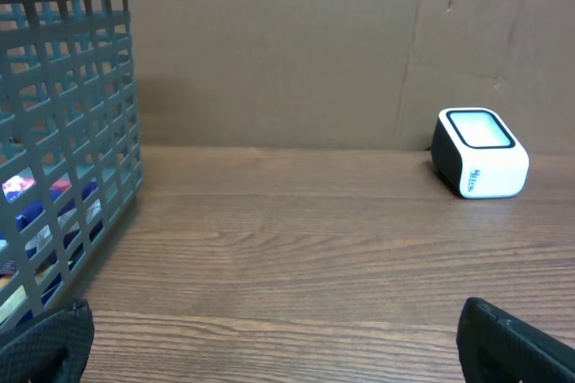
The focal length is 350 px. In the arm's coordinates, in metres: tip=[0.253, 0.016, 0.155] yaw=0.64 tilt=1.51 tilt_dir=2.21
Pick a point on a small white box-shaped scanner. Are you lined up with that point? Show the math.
Small white box-shaped scanner: pixel (478, 153)
Going straight down, the gripper lands: below the picture
Error right in the picture ≈ 0.268 m
Error up in the picture ≈ 0.344 m
Picture right, in the arm's axes = (cos(yaw), sin(yaw)) = (cos(0.64), sin(0.64)) = (0.802, 0.597)
Picture up, in the arm's axes = (-sin(yaw), cos(yaw)) = (-0.597, 0.802)
Move = error right × picture right + error up × picture up = 0.268 × (0.802, 0.597) + 0.344 × (-0.597, 0.802) = (0.010, 0.436) m
Target = tip + move = (0.253, 0.016) + (0.010, 0.436) = (0.263, 0.452) m
Length of the move = √(0.010² + 0.436²) = 0.436 m
Lined up (within 0.02 m)? 0.436 ≥ 0.02, so no
